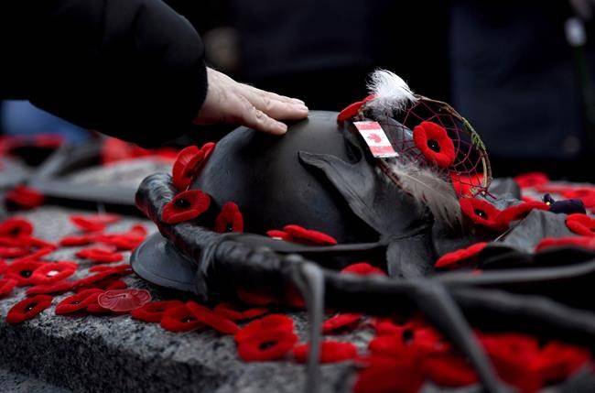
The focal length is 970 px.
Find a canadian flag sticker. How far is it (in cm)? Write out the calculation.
Position in the image: (375, 139)
Edges: (360, 122), (390, 157)
Span in pixels = √((390 − 360)² + (157 − 122)²) = 46 px
Actual span ≈ 4.0 cm
Depth = focal length × actual span / span in pixels = 970 × 4.0 / 46 = 84.3 cm
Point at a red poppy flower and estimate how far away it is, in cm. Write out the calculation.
Position in the image: (327, 352)
Edges: (293, 353), (356, 351)
Span in pixels = √((356 − 293)² + (353 − 351)²) = 63 px
Actual span ≈ 4.7 cm
Depth = focal length × actual span / span in pixels = 970 × 4.7 / 63 = 72.4 cm
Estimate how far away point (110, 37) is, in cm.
79.6
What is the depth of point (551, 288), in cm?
69.8
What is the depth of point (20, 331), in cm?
89.4
